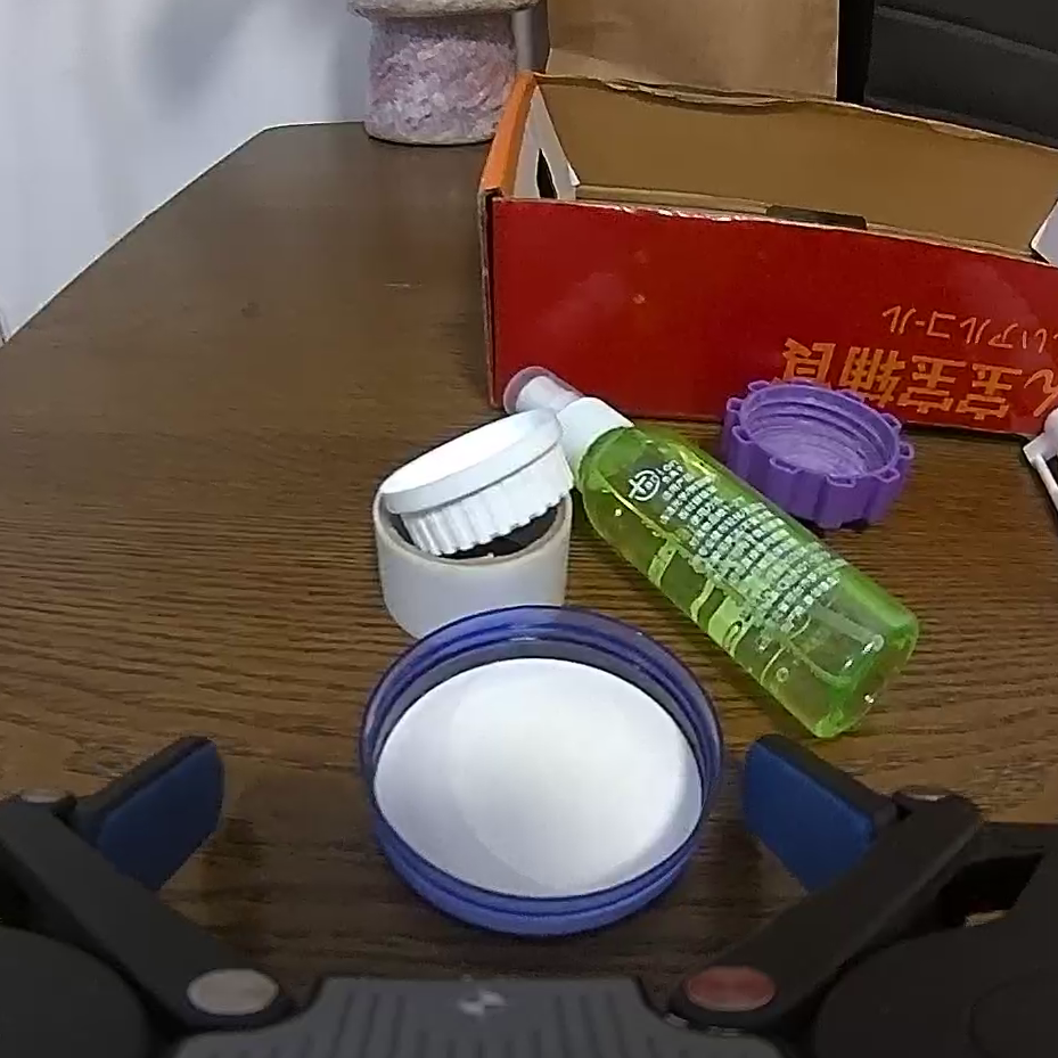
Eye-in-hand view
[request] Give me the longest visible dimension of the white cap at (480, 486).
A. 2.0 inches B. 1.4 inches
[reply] B. 1.4 inches
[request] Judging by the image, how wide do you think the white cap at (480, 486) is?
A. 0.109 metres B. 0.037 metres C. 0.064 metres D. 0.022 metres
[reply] D. 0.022 metres
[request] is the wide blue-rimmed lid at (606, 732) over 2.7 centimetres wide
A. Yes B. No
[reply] A. Yes
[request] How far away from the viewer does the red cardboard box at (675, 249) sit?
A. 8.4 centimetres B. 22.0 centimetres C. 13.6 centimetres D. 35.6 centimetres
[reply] B. 22.0 centimetres
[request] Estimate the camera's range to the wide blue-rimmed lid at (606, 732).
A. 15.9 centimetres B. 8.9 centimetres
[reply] A. 15.9 centimetres
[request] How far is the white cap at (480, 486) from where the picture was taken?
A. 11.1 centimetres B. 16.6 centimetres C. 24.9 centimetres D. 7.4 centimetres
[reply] B. 16.6 centimetres
